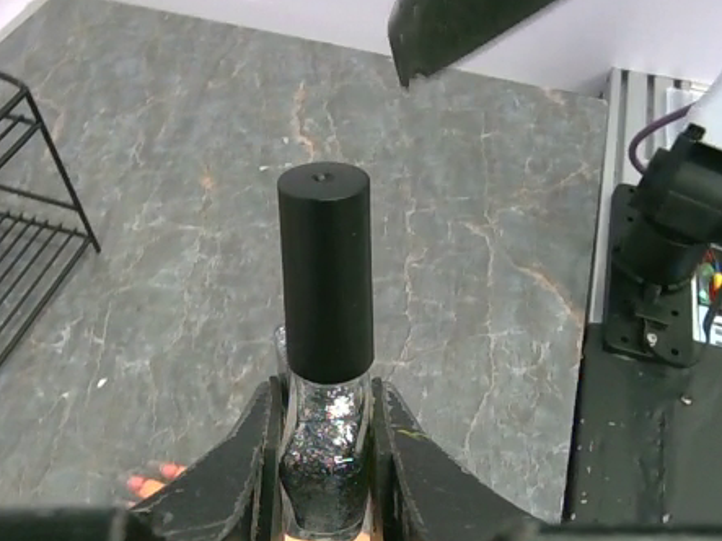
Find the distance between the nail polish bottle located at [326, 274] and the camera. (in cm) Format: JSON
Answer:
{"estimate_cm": 10.0}
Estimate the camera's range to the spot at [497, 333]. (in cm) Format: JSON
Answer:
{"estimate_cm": 52.8}
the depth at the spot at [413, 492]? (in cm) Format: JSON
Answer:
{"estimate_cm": 8.4}
